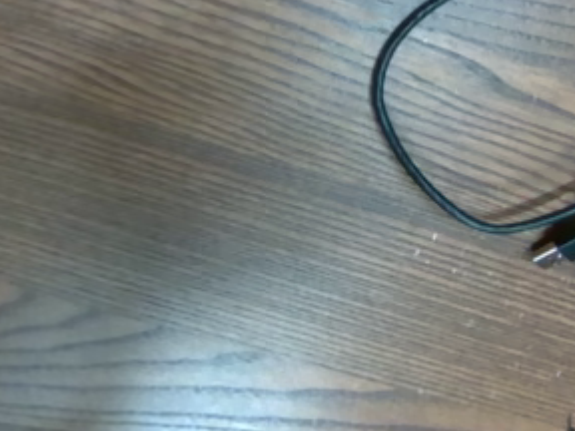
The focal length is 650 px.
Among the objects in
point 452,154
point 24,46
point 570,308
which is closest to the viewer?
point 24,46

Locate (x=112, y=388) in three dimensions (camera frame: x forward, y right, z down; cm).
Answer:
(31.2, -8.5, 8.4)

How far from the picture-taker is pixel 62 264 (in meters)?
0.29

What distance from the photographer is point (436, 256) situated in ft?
0.99

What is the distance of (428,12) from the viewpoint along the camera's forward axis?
0.27 m

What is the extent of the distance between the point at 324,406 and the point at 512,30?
7.59 inches

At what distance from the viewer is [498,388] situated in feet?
1.05

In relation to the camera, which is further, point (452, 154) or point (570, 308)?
point (570, 308)

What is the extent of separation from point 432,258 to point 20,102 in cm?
19.5

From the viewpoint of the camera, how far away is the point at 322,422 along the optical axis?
32.2cm

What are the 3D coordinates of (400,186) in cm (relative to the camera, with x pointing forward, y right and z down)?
(29.1, 5.0, -1.3)

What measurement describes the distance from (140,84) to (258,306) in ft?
0.37

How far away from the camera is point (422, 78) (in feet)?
0.92

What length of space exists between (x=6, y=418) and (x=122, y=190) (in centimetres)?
13.2

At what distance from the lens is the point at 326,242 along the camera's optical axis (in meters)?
0.30

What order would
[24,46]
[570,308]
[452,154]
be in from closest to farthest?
1. [24,46]
2. [452,154]
3. [570,308]

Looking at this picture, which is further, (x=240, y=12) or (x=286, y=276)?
(x=286, y=276)

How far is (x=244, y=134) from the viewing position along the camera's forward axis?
28.2 centimetres

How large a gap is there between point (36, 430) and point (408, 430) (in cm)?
18.5

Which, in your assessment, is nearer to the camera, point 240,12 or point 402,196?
point 240,12

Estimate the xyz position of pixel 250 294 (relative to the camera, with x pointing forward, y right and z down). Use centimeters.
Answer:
(30.2, -1.7, 3.7)

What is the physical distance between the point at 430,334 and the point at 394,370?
2.5 cm

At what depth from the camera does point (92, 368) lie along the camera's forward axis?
0.31 metres
